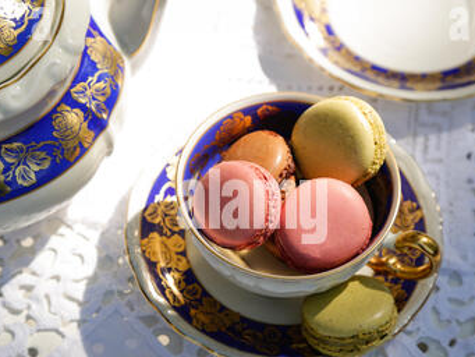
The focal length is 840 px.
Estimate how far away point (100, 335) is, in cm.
42.4
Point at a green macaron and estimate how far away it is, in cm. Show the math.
Pixel: (340, 140)
Edges: (291, 140), (386, 141)
Apparent span = √((386 - 291)² + (141 - 140)²) = 95 px
Physical span ≈ 4.4 cm
Depth = focal length · physical span / apparent span = 840 · 4.4 / 95 = 38.9 cm
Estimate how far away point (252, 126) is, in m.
0.413
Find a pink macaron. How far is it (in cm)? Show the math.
Pixel: (322, 226)
Edges: (283, 258), (360, 195)
Apparent span = √((360 - 283)² + (258 - 195)²) = 99 px
Physical span ≈ 4.4 cm
Depth = focal length · physical span / apparent span = 840 · 4.4 / 99 = 37.3 cm
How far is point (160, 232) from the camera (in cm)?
42.7
